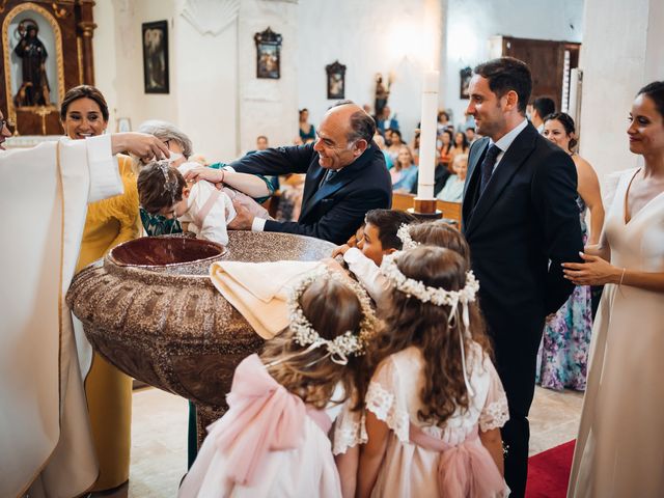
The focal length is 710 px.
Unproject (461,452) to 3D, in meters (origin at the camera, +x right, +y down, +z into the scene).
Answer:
(0.34, 0.53, 1.86)

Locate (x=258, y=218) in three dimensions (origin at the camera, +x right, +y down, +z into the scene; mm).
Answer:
(-307, -128, 2990)

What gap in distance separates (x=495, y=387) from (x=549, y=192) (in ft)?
2.52

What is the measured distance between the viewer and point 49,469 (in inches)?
98.3

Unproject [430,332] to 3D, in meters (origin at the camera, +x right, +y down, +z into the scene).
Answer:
(0.24, 0.21, 1.77)

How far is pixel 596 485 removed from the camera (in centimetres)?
249

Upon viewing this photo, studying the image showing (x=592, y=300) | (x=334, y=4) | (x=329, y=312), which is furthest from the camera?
(x=334, y=4)

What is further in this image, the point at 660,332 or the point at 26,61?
the point at 26,61

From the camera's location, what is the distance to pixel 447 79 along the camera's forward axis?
1366 cm

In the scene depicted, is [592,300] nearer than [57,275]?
No

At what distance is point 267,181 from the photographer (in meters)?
3.06

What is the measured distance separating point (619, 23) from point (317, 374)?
3.38m

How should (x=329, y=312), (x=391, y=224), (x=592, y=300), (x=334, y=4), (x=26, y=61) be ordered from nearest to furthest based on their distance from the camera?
1. (x=329, y=312)
2. (x=391, y=224)
3. (x=592, y=300)
4. (x=26, y=61)
5. (x=334, y=4)

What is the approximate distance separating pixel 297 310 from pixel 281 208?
23.7 ft

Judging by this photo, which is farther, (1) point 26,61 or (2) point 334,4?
(2) point 334,4

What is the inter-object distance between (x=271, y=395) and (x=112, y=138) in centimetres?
116

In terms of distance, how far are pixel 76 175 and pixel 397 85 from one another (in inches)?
440

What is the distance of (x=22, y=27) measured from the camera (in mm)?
9422

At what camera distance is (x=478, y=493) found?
1.87 meters

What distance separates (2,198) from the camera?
231 centimetres

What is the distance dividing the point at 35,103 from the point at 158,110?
1615mm

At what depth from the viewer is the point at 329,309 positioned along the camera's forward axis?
1689 millimetres

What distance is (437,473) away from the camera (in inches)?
73.7
